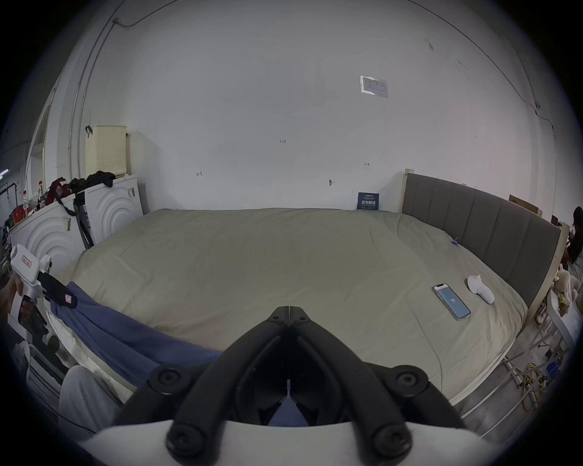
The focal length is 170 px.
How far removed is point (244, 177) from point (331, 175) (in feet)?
2.013

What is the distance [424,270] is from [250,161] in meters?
1.161

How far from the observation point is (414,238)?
0.678m

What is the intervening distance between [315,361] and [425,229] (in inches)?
39.20

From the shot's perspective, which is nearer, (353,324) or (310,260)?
(353,324)

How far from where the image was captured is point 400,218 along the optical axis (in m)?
0.956

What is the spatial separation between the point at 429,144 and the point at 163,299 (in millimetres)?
1865

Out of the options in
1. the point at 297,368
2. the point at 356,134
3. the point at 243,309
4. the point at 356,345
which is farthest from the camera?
the point at 356,134

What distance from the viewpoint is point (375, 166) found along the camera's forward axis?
3.652 feet

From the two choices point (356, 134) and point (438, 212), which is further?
point (356, 134)

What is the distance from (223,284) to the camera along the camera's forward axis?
0.431m

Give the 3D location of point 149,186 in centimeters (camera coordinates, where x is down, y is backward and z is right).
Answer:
(-42.0, -115.6, -126.1)

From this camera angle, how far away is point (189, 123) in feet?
3.218

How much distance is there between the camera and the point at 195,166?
111.4cm

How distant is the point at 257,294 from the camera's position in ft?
1.333

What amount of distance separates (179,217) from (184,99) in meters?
0.945

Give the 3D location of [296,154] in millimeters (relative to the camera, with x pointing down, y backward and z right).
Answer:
(-539, -1097, 32)

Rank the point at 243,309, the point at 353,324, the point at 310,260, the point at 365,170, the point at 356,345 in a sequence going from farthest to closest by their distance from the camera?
1. the point at 365,170
2. the point at 310,260
3. the point at 243,309
4. the point at 353,324
5. the point at 356,345

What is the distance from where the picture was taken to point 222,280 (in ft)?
1.461

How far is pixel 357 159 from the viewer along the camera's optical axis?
1.099 meters

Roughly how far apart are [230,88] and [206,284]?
1283 millimetres

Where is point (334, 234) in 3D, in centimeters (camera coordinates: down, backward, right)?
(0.7, -73.5, 18.7)

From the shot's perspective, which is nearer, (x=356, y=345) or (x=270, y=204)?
(x=356, y=345)
